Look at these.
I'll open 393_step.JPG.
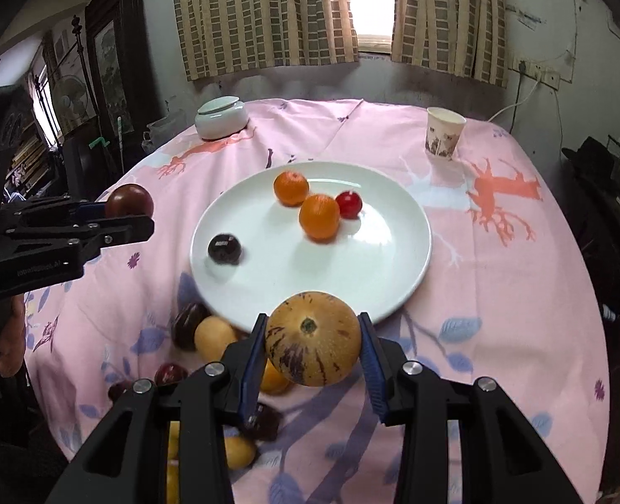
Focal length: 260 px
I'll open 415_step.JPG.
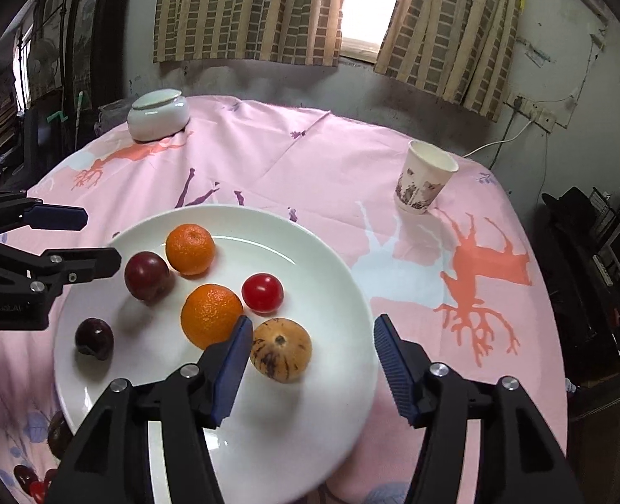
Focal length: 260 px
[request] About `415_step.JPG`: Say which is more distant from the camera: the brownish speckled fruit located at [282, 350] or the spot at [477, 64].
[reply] spot at [477, 64]
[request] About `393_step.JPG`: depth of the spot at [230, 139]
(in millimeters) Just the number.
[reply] 526
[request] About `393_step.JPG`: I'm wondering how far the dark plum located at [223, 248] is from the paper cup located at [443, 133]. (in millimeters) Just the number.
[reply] 376
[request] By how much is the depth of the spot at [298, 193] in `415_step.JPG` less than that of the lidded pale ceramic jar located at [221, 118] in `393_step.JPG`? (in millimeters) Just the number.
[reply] 195
